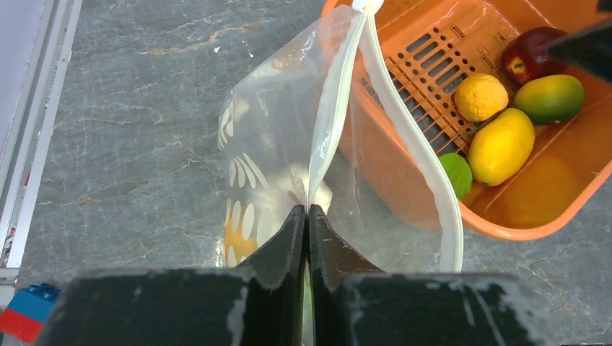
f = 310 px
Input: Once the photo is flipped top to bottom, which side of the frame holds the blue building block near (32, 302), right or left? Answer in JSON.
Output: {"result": "left"}
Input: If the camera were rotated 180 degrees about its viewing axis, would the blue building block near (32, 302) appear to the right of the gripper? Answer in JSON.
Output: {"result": "yes"}
